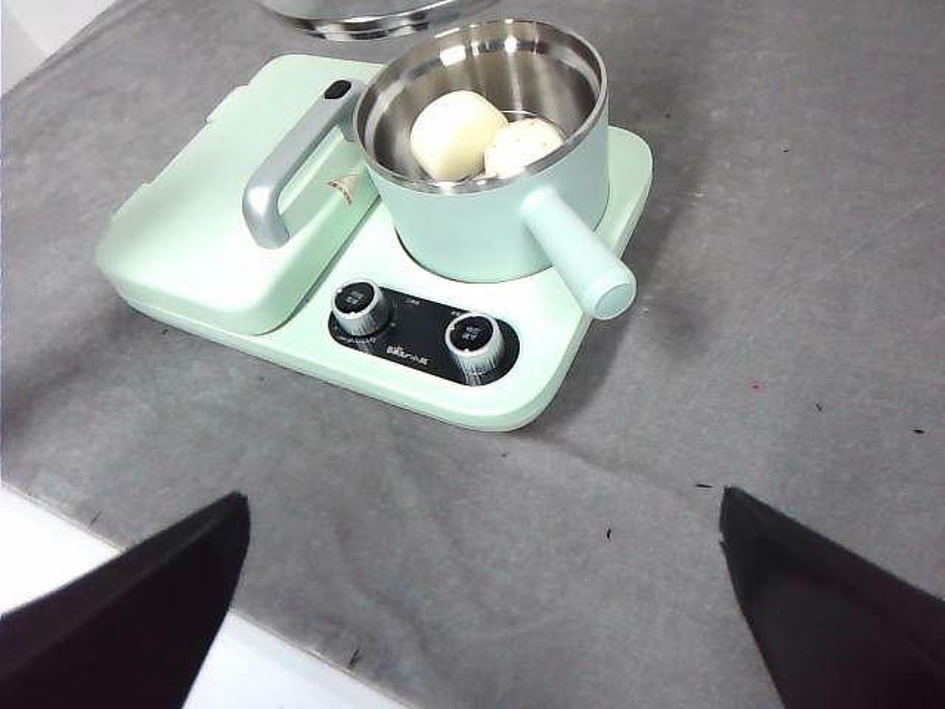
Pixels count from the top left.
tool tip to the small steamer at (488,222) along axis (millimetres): 285
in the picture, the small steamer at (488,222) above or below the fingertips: above
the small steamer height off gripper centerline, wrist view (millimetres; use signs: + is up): 3
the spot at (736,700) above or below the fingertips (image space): below
